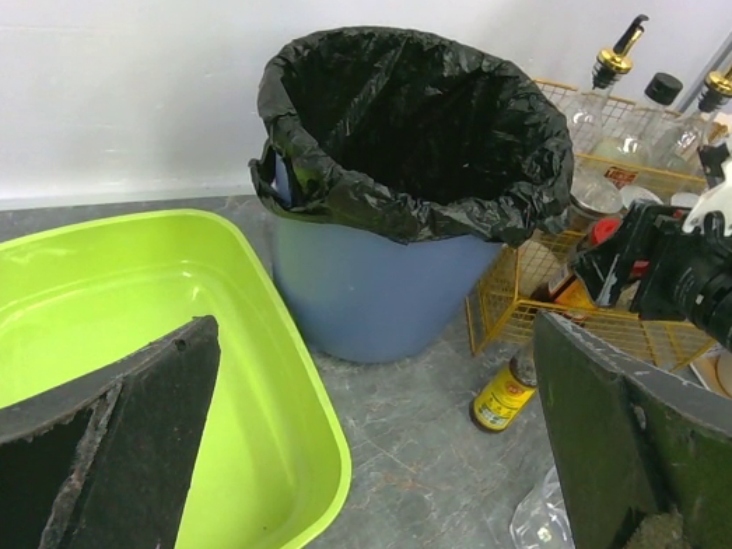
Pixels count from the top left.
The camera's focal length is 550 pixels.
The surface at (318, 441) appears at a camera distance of 0.481 m.
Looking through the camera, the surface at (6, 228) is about 0.612 m away.
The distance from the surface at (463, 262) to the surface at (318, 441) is 0.200 m.
